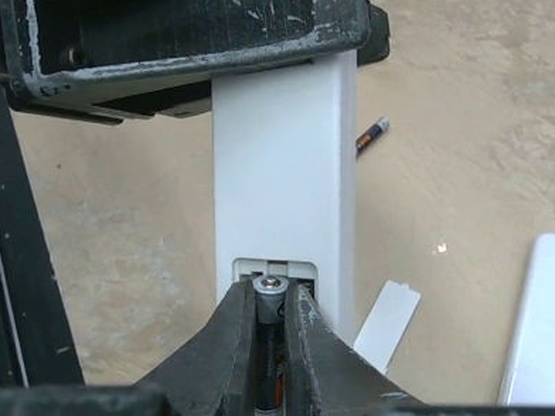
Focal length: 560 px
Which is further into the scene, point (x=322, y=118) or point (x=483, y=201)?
Point (x=483, y=201)
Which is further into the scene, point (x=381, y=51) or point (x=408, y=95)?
Point (x=408, y=95)
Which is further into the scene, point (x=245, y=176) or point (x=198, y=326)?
Point (x=198, y=326)
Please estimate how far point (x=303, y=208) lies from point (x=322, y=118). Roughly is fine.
1 inch
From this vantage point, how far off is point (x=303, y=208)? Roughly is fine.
6 inches
